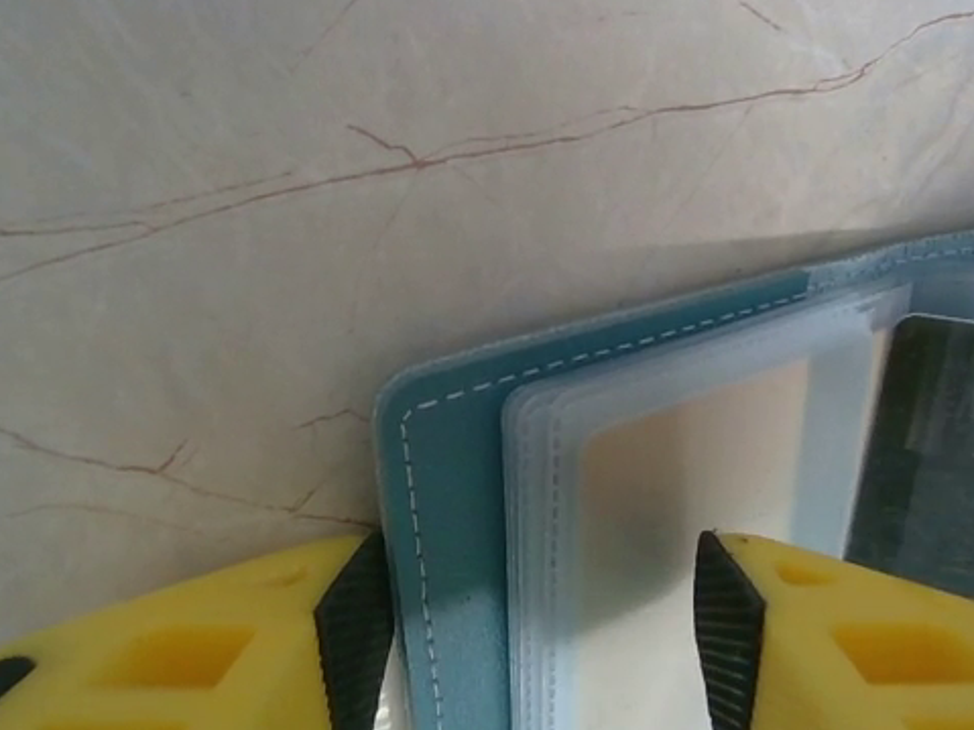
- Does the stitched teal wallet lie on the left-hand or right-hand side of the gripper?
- left
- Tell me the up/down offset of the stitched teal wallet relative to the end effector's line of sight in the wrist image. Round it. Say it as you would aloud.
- two centimetres up
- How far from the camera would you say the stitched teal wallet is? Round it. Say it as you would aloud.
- eight centimetres
